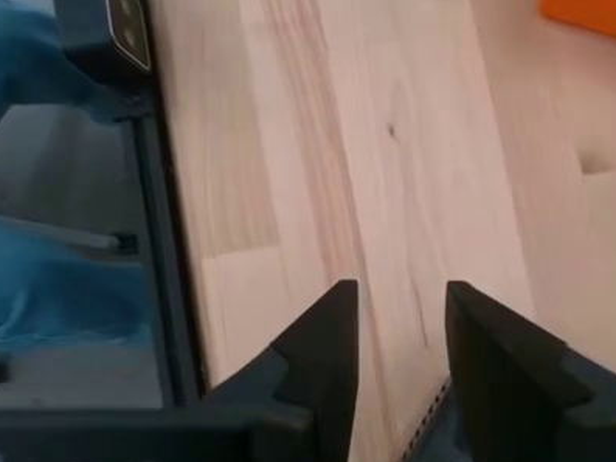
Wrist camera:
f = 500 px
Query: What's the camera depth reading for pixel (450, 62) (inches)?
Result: Depth: 11.7 inches.
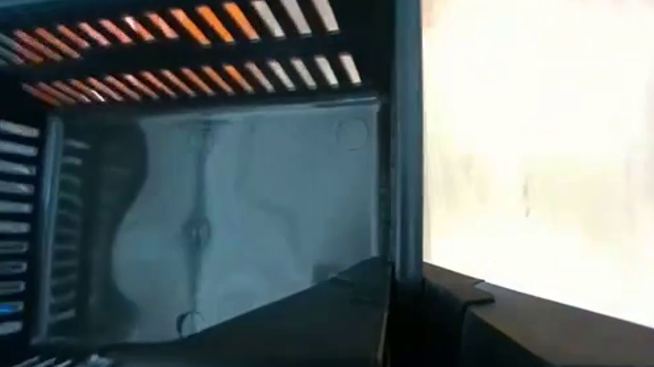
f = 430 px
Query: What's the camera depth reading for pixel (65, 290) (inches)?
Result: Depth: 9.6 inches.
